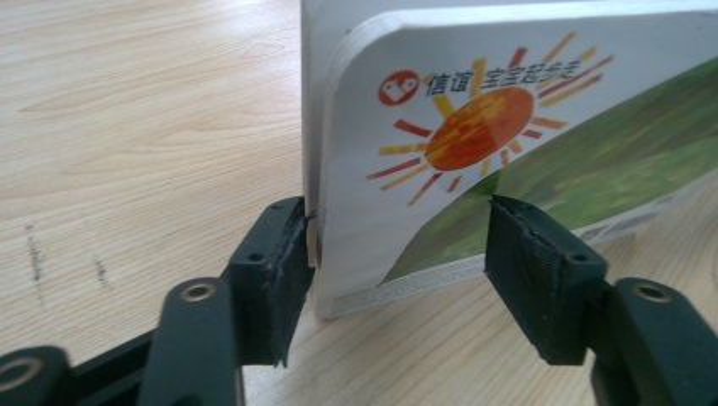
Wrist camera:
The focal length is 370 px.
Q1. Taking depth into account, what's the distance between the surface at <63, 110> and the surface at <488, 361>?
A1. approx. 251 mm

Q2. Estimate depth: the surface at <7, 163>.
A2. approx. 177 mm

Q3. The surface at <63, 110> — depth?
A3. approx. 201 mm

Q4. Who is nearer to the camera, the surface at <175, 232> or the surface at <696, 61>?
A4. the surface at <696, 61>

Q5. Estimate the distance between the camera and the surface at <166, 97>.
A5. approx. 217 mm

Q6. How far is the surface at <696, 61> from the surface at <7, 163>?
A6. approx. 260 mm

